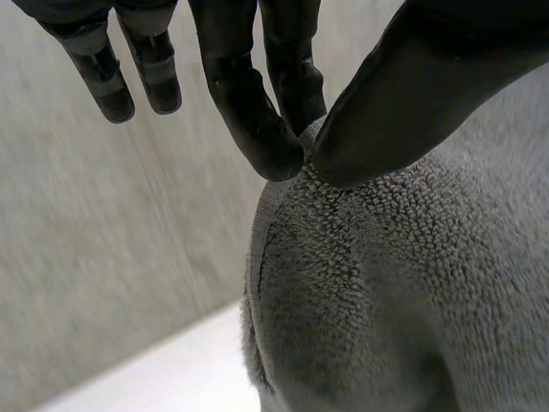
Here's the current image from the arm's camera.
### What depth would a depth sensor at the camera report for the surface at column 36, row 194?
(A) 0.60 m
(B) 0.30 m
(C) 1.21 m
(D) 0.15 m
A

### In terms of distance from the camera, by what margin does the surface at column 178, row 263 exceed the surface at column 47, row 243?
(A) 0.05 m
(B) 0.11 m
B

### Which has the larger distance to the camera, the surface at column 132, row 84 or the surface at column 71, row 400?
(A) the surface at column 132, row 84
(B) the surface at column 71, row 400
A

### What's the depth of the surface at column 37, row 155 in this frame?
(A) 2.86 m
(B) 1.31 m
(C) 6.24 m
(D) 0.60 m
D

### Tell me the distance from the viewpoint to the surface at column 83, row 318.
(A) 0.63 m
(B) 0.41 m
A

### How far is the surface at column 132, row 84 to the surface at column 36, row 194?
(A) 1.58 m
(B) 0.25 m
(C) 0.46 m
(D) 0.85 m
B

